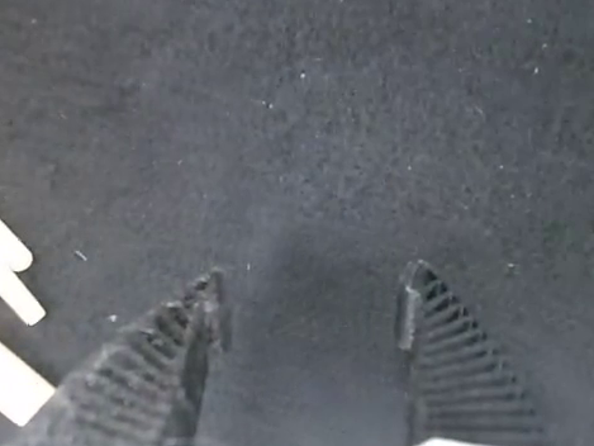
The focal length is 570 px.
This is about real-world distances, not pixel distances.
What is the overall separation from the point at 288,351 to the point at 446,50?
0.086 m

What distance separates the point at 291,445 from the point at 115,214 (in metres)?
0.076

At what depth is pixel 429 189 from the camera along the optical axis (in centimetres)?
14.7

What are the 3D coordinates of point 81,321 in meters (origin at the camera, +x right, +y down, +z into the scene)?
(-0.054, 0.025, 0.143)

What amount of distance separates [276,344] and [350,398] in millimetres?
25

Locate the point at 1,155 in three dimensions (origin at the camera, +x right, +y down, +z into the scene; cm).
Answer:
(-7.1, -1.6, 13.5)

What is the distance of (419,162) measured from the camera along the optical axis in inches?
5.75

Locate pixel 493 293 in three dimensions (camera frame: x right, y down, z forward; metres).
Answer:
(0.051, 0.018, 0.153)

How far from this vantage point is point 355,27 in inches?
5.48

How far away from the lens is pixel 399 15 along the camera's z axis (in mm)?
140

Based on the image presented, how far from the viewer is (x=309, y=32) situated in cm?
13.8

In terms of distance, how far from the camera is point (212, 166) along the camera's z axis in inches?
5.55

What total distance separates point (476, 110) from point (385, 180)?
0.028 meters

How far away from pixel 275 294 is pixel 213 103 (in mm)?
51

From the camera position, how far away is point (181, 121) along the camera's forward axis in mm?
138

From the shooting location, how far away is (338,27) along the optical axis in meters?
0.139

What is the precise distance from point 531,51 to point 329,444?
0.371ft

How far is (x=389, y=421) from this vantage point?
0.156 metres
